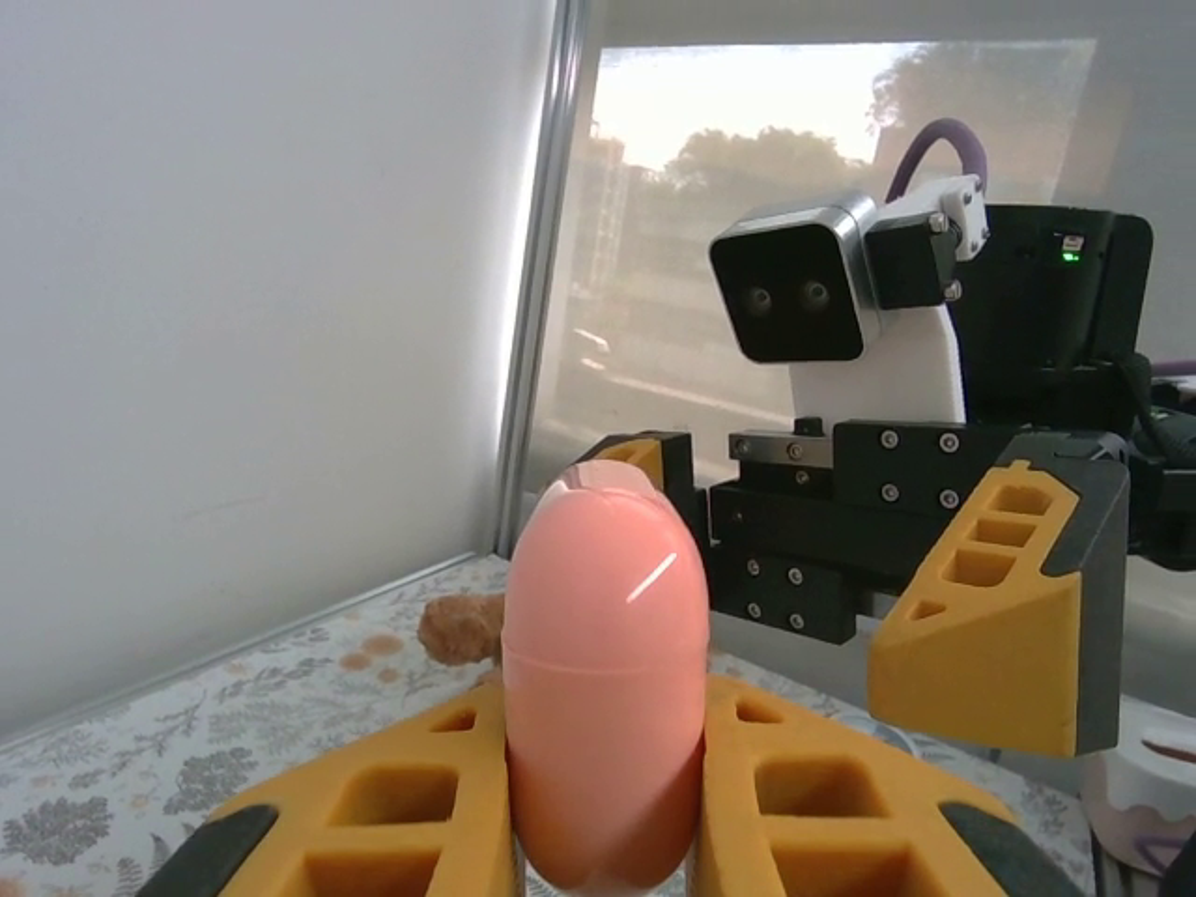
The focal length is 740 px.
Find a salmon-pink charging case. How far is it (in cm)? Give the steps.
Position in the image: (608, 602)
Opposite edges: (503, 678), (705, 678)
Size in the image = 705 - 503 = 202 px
True size ≈ 2.0 cm
Distance = focal length × true size / size in the image = 740 × 2.0 / 202 = 7.3 cm
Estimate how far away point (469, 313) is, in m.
0.925
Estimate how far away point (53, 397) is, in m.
0.560
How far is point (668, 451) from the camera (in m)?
0.236
